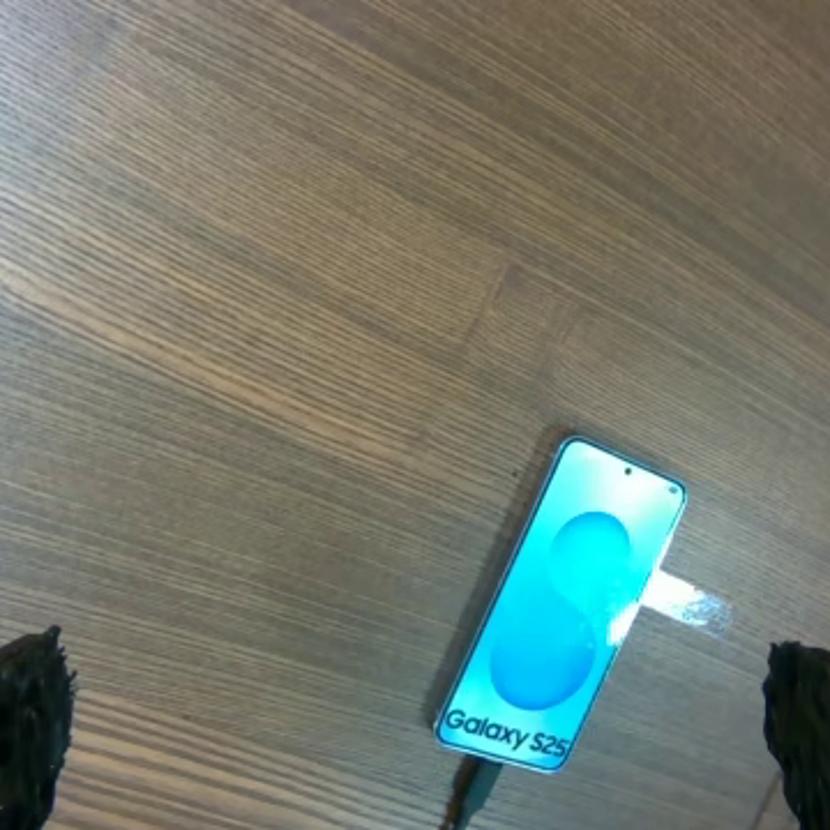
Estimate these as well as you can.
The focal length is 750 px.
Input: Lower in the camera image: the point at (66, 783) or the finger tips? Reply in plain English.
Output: In the camera image, the point at (66, 783) appears lower than the finger tips.
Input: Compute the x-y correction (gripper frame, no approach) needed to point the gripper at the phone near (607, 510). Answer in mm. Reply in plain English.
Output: Aligning the claw with the phone near (607, 510) in the gripper frame takes 77 mm right and 110 mm down.
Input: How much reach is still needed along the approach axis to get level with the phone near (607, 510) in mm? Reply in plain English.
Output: Projected onto the approach axis, the distance from the fingertips to the phone near (607, 510) comes to 207 mm.
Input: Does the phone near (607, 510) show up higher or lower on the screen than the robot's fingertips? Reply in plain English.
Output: In the photo, the phone near (607, 510) appears higher than the robot's fingertips.
